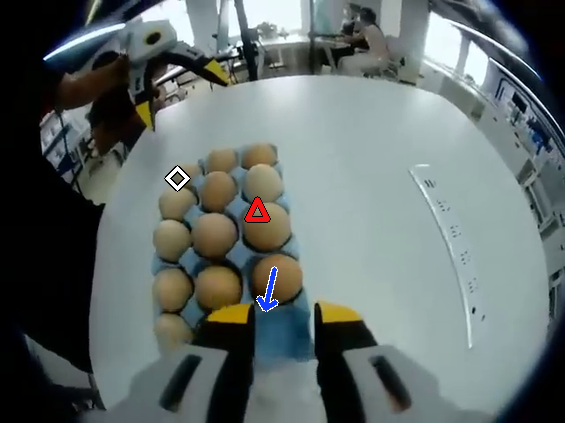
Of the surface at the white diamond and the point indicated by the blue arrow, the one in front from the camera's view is the point indicated by the blue arrow.
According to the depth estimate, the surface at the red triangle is 15 cm from the camera.
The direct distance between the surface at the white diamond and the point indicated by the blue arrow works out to 17 cm.
